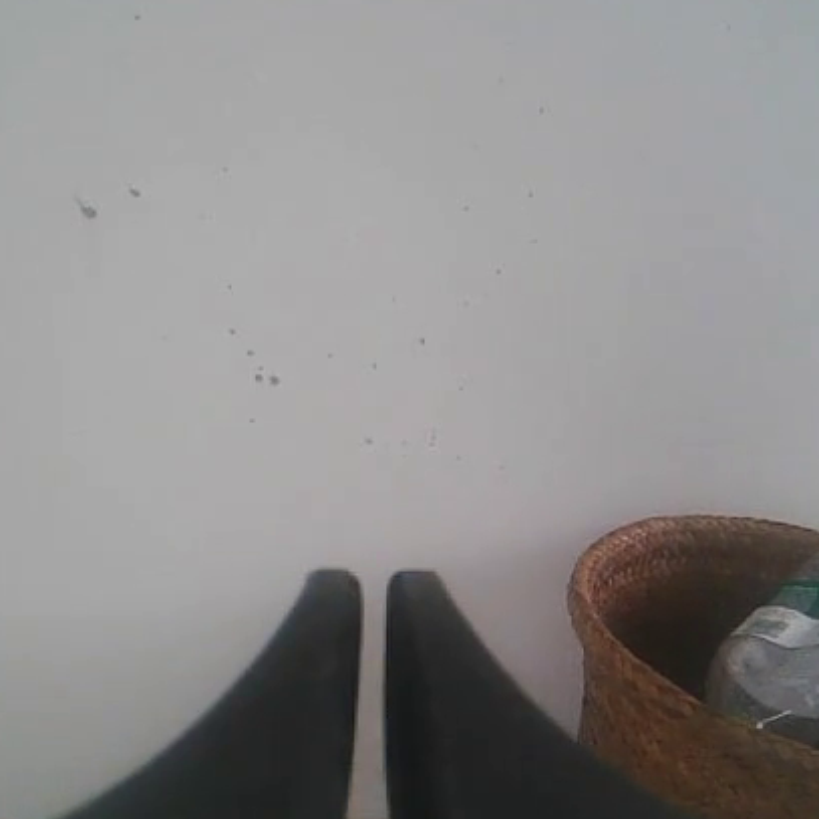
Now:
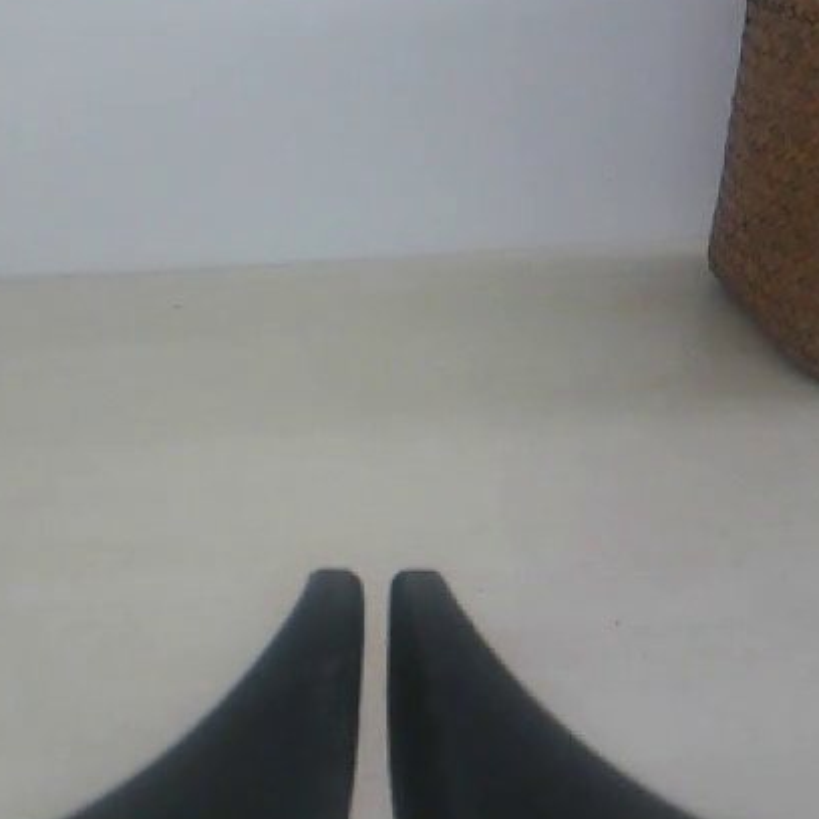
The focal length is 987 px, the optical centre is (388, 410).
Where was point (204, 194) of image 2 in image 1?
[67, 772]
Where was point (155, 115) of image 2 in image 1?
[27, 703]
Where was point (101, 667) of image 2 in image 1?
out of view
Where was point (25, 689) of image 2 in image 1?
out of view
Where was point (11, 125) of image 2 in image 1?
out of view
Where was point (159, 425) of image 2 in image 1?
out of view
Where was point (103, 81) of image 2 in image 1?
out of view
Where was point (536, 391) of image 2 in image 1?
out of view
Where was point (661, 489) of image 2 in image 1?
out of view
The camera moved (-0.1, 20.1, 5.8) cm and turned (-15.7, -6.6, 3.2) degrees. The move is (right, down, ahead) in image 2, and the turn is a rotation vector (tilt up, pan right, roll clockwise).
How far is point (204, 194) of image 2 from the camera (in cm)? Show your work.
Same point in image 1: (67, 772)
Lens distortion: small
With the camera's turn undone = (67, 772) rotated by (15.7, 6.6, -3.2) degrees = (216, 493)
Shift in y = 493 - 194 = 299 px
Pixels from centre = 493 - 410 = 83 px
Depth = (focal length × move down - pixels from centre × move ahead) / shift = (987 × 20.1 - 83 × 5.8) / 299 = (19838.7 - 481.4) / 299 = 19357.3 / 299 = 64.7 cm
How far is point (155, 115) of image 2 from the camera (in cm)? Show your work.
Same point in image 1: (27, 703)
Lens distortion: small
With the camera's turn undone = (27, 703) rotated by (15.7, 6.6, -3.2) degrees = (172, 434)
Shift in y = 434 - 115 = 319 px
Pixels from centre = 434 - 410 = 24 px
Depth = (focal length × move down - pixels from centre × move ahead) / shift = (987 × 20.1 - 24 × 5.8) / 319 = (19838.7 - 139.2) / 319 = 19699.5 / 319 = 61.8 cm
